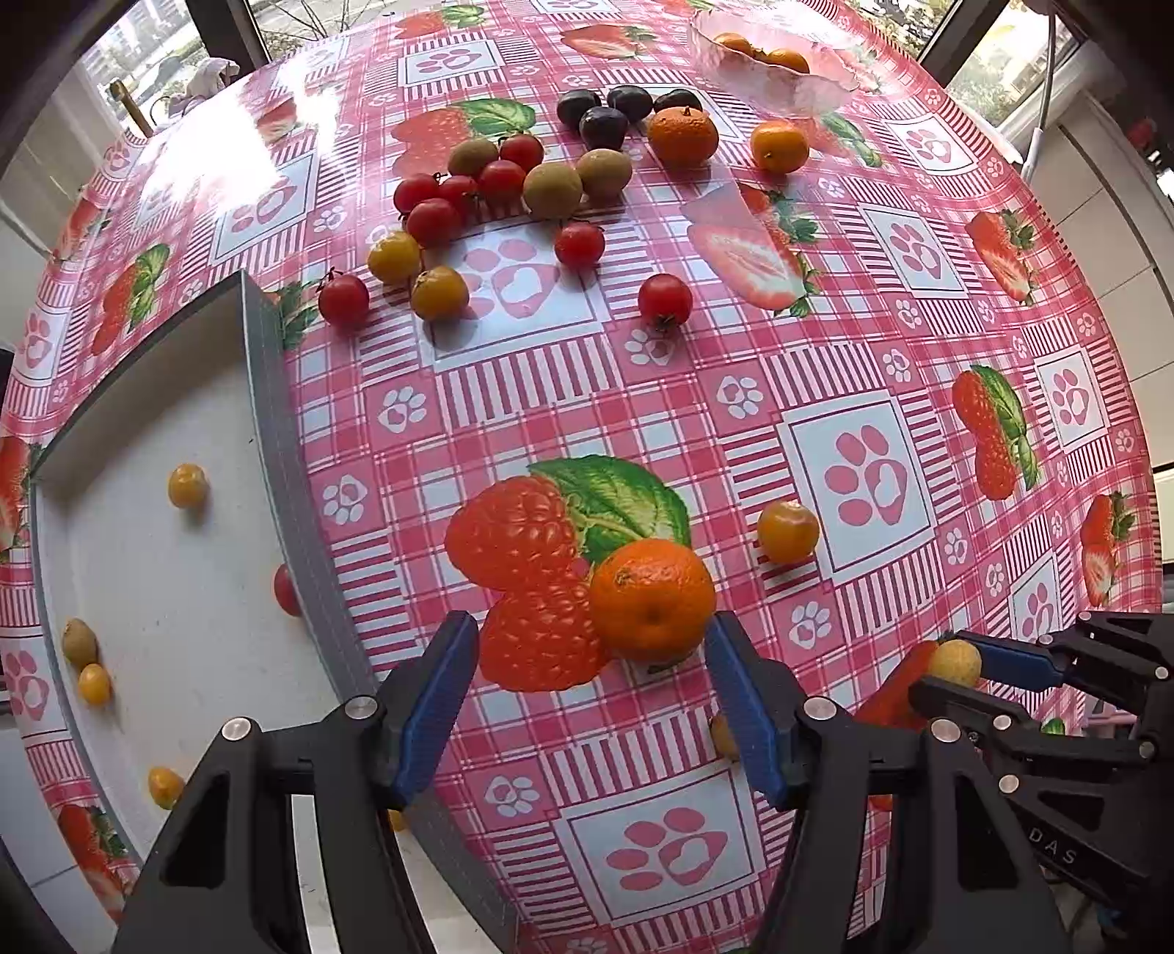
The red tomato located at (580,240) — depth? 6.4 inches.
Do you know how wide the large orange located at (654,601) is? 1.5 inches.
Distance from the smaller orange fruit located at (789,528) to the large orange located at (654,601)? 2.3 inches.
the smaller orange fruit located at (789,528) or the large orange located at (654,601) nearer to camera The large orange.
